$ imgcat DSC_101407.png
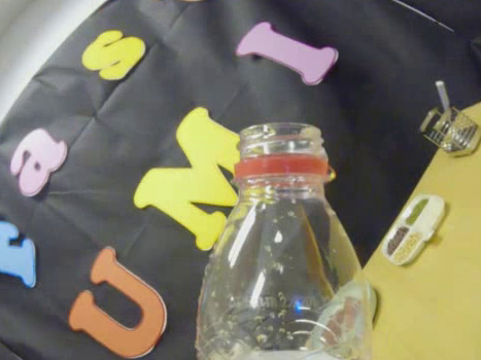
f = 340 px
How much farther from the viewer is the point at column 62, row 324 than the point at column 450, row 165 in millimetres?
Depth difference is 221 millimeters.
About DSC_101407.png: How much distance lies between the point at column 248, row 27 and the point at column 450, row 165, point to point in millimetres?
It's about 752 millimeters.
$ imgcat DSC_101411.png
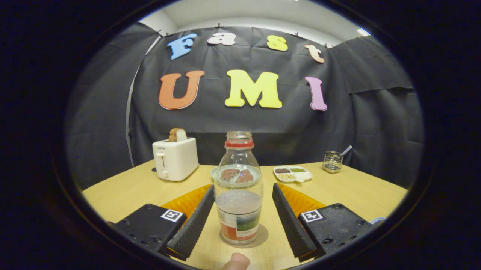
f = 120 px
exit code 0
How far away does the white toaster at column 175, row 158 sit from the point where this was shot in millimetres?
Its depth is about 370 millimeters.
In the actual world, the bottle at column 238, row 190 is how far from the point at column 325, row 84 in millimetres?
About 1056 millimeters apart.
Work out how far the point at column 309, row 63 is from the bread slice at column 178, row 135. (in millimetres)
Approximately 1109 millimeters.
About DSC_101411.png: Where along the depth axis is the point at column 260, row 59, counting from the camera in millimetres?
Approximately 681 millimeters.
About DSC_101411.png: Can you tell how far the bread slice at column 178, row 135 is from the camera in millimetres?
The depth is 450 millimeters.
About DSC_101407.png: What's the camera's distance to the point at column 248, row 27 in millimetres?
Approximately 976 millimeters.
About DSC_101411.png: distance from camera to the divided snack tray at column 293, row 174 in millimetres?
465 millimeters, roughly.
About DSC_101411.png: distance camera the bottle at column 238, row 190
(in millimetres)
Maybe 110 millimeters.
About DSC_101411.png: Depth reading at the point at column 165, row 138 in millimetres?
About 633 millimeters from the camera.
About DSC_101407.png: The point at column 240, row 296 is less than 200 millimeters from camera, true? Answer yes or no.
yes
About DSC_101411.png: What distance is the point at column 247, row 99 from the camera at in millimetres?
About 675 millimeters.
